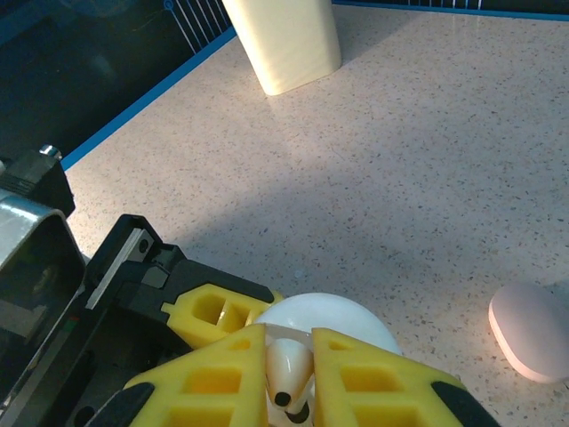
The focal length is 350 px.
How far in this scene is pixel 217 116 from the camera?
0.513 metres

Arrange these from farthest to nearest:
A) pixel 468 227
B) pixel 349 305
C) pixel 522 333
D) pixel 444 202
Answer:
1. pixel 444 202
2. pixel 468 227
3. pixel 522 333
4. pixel 349 305

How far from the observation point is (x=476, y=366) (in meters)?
0.227

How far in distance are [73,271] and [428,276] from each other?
9.75 inches

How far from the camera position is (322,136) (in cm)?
41.1

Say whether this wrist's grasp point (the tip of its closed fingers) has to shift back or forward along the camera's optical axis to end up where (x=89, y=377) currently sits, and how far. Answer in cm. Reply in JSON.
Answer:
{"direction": "forward", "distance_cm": 2.1}

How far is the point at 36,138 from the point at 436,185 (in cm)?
62.1

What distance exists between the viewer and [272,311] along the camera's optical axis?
0.106 m

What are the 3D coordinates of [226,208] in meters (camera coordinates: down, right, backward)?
(-0.010, -0.067, -0.391)

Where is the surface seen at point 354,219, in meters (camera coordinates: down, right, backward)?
(0.002, 0.064, -0.327)

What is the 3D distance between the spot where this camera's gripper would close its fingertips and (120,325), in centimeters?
7.0

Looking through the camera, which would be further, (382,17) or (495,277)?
(382,17)

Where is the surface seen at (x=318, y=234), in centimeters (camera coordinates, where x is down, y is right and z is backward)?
(1.6, 3.1, -33.0)

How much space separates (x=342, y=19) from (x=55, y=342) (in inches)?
23.86

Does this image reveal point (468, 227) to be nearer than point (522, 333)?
No

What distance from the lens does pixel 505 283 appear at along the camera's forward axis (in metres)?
0.252

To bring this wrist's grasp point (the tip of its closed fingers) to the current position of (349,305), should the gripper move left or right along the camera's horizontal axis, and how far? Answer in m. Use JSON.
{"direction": "right", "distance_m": 0.018}

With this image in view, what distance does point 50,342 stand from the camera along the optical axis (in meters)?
0.115

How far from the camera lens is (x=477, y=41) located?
0.424 meters

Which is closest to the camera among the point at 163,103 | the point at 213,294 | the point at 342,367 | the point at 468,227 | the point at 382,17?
the point at 342,367

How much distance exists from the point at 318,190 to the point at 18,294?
0.304m

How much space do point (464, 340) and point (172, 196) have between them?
13.69 inches

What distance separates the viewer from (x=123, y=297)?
12.3 cm

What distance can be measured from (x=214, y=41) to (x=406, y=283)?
2.052 ft

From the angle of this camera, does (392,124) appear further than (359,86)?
No

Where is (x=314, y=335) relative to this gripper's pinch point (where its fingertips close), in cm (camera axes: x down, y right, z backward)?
(-0.6, 0.5, 0.9)

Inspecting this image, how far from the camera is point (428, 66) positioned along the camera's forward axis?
1.395ft
